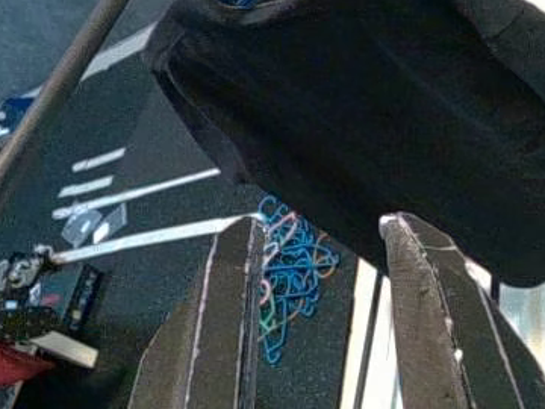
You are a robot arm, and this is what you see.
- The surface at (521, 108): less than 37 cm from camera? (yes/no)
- No
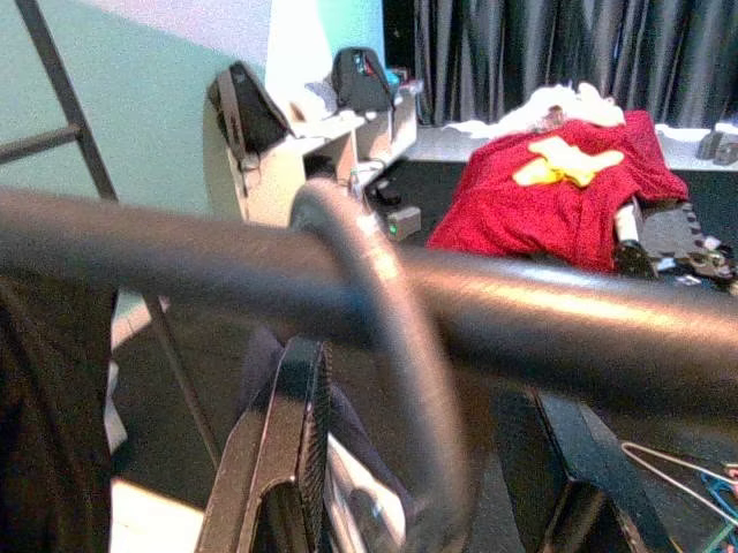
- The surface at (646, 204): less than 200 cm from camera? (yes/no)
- Yes
